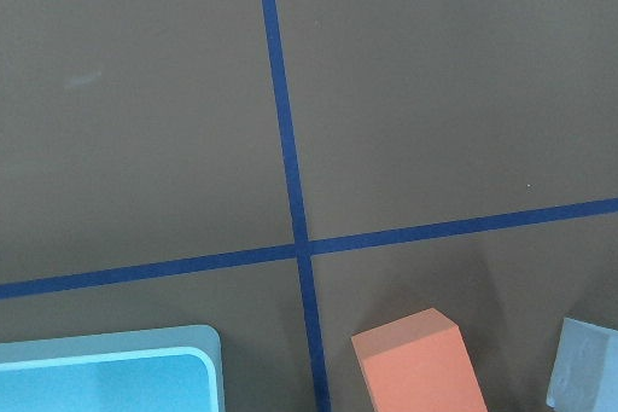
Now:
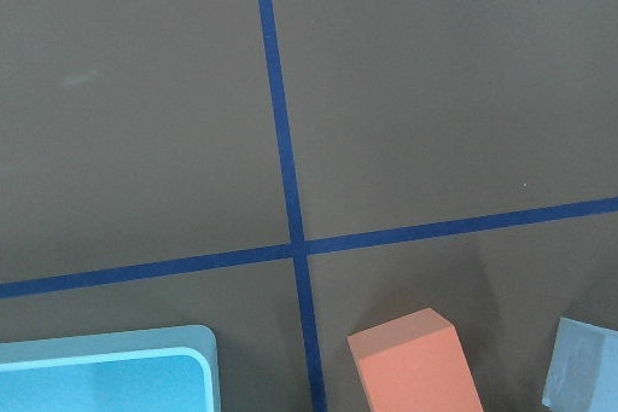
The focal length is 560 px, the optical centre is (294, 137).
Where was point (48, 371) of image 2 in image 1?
[53, 371]
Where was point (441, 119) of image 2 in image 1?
[444, 119]
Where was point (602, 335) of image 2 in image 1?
[606, 335]
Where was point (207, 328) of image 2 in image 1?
[211, 327]
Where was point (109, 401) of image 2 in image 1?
[113, 401]
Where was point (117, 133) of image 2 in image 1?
[121, 133]
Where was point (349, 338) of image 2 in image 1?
[353, 339]
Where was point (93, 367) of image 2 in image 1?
[97, 367]
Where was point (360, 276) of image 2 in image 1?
[363, 276]
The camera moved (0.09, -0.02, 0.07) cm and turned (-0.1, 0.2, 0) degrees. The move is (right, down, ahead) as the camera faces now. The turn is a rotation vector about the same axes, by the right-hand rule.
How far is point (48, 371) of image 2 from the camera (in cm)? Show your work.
Match in image 1: (53, 371)
Lens distortion: small
With the camera's turn undone = (53, 371) rotated by (0.1, -0.2, 0) degrees = (51, 370)
Parallax in x = 51 - 48 = 3 px, too small to triangulate
Depth ≈ 38.1 cm
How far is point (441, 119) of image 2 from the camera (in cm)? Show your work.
Match in image 1: (444, 119)
Lens distortion: small
With the camera's turn undone = (444, 119) rotated by (0.1, -0.2, 0) degrees = (442, 118)
Parallax in x = 442 - 441 = 1 px, too small to triangulate
Depth ≈ 41.0 cm
